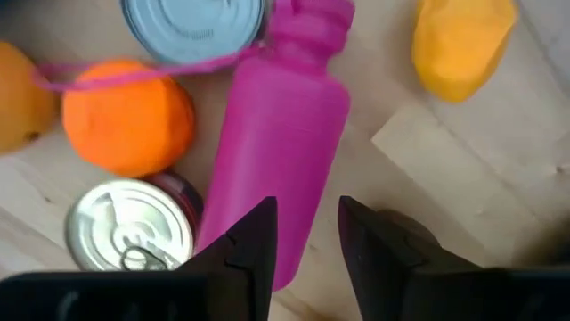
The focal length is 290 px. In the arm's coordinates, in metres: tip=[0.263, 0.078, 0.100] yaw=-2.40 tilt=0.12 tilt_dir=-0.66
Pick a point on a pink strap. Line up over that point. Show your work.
Pink strap: at (89, 72)
Where the gripper would land: (304, 170)
Offset right in the image ≈ -0.121 m
Offset up in the image ≈ 0.053 m
Image right, in the arm's axes = (cos(yaw), sin(yaw)) = (cos(-2.40), sin(-2.40)) = (-0.737, -0.675)
Image up, in the arm's axes = (-sin(yaw), cos(yaw)) = (0.675, -0.737)
Move = offset right × image right + offset up × image up = -0.121 × (-0.737, -0.675) + 0.053 × (0.675, -0.737) = (0.125, 0.043) m
Goal = tip + move = (0.263, 0.078) + (0.125, 0.043) = (0.388, 0.121) m
Distance to move = √(0.125² + 0.043²) = 0.132 m
Lined up before the move (within 0.02 m)? 0.132 ≥ 0.02, so no
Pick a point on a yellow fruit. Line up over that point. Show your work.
Yellow fruit: at (463, 40)
Where the gripper would land: (304, 170)
Offset right in the image ≈ 0.090 m
Offset up in the image ≈ 0.070 m
Image right, in the arm's axes = (cos(yaw), sin(yaw)) = (cos(-2.40), sin(-2.40)) = (-0.737, -0.675)
Image up, in the arm's axes = (-sin(yaw), cos(yaw)) = (0.675, -0.737)
Move = offset right × image right + offset up × image up = 0.090 × (-0.737, -0.675) + 0.070 × (0.675, -0.737) = (-0.019, -0.112) m
Goal = tip + move = (0.263, 0.078) + (-0.019, -0.112) = (0.244, -0.034) m
Distance to move = √((-0.019)² + (-0.112)²) = 0.114 m
Lined up before the move (within 0.02 m)? 0.114 ≥ 0.02, so no
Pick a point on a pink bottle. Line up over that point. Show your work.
Pink bottle: at (285, 125)
Where the gripper would land: (304, 170)
Offset right in the image ≈ -0.011 m
Offset up in the image ≈ 0.025 m
Image right, in the arm's axes = (cos(yaw), sin(yaw)) = (cos(-2.40), sin(-2.40)) = (-0.737, -0.675)
Image up, in the arm's axes = (-sin(yaw), cos(yaw)) = (0.675, -0.737)
Move = offset right × image right + offset up × image up = -0.011 × (-0.737, -0.675) + 0.025 × (0.675, -0.737) = (0.025, -0.011) m
Goal = tip + move = (0.263, 0.078) + (0.025, -0.011) = (0.288, 0.067) m
Distance to move = √(0.025² + (-0.011)²) = 0.027 m
Lined up before the move (within 0.02 m)? 0.027 ≥ 0.02, so no
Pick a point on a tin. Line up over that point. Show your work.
Tin: at (129, 226)
Where the gripper would land: (304, 170)
Offset right in the image ≈ -0.116 m
Offset up in the image ≈ -0.047 m
Image right, in the arm's axes = (cos(yaw), sin(yaw)) = (cos(-2.40), sin(-2.40)) = (-0.737, -0.675)
Image up, in the arm's axes = (-sin(yaw), cos(yaw)) = (0.675, -0.737)
Move = offset right × image right + offset up × image up = -0.116 × (-0.737, -0.675) + (-0.047) × (0.675, -0.737) = (0.054, 0.113) m
Goal = tip + move = (0.263, 0.078) + (0.054, 0.113) = (0.317, 0.191) m
Distance to move = √(0.054² + 0.113²) = 0.125 m
Lined up before the move (within 0.02 m)? 0.125 ≥ 0.02, so no
